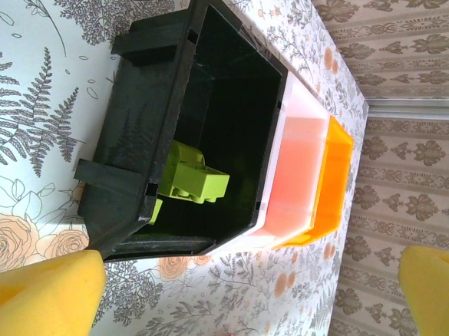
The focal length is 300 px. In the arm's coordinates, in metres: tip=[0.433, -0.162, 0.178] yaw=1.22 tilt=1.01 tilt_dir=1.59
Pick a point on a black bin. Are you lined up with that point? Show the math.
Black bin: at (151, 121)
Spot straight below the gripper: (34, 190)
Gap right in the picture ≈ 0.040 m
Gap up in the picture ≈ 0.041 m
Picture right, in the arm's axes = (cos(yaw), sin(yaw)) = (cos(1.22), sin(1.22)) = (0.344, 0.939)
Picture up, in the arm's axes = (-sin(yaw), cos(yaw)) = (-0.939, 0.344)
Move = gap right × picture right + gap up × picture up = 0.040 × (0.344, 0.939) + 0.041 × (-0.939, 0.344) = (-0.025, 0.052) m
Goal = tip + move = (0.433, -0.162) + (-0.025, 0.052) = (0.408, -0.110) m
Distance to move = √((-0.025)² + 0.052²) = 0.058 m
Lined up (within 0.02 m)? 0.058 ≥ 0.02, so no
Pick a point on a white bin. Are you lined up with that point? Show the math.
White bin: at (302, 168)
Spot straight below the gripper: (34, 190)
Gap right in the picture ≈ 0.257 m
Gap up in the picture ≈ -0.022 m (measured parallel to the ground, though from here the point appears above the landing spot)
Picture right, in the arm's axes = (cos(yaw), sin(yaw)) = (cos(1.22), sin(1.22)) = (0.344, 0.939)
Picture up, in the arm's axes = (-sin(yaw), cos(yaw)) = (-0.939, 0.344)
Move = gap right × picture right + gap up × picture up = 0.257 × (0.344, 0.939) + (-0.022) × (-0.939, 0.344) = (0.109, 0.234) m
Goal = tip + move = (0.433, -0.162) + (0.109, 0.234) = (0.542, 0.072) m
Distance to move = √(0.109² + 0.234²) = 0.258 m
Lined up (within 0.02 m)? 0.258 ≥ 0.02, so no
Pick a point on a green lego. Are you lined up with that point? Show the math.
Green lego: at (194, 180)
Spot straight below the gripper: (34, 190)
Gap right in the picture ≈ 0.088 m
Gap up in the picture ≈ -0.004 m
Picture right, in the arm's axes = (cos(yaw), sin(yaw)) = (cos(1.22), sin(1.22)) = (0.344, 0.939)
Picture up, in the arm's axes = (-sin(yaw), cos(yaw)) = (-0.939, 0.344)
Move = gap right × picture right + gap up × picture up = 0.088 × (0.344, 0.939) + (-0.004) × (-0.939, 0.344) = (0.034, 0.081) m
Goal = tip + move = (0.433, -0.162) + (0.034, 0.081) = (0.467, -0.081) m
Distance to move = √(0.034² + 0.081²) = 0.088 m
Lined up (within 0.02 m)? 0.088 ≥ 0.02, so no
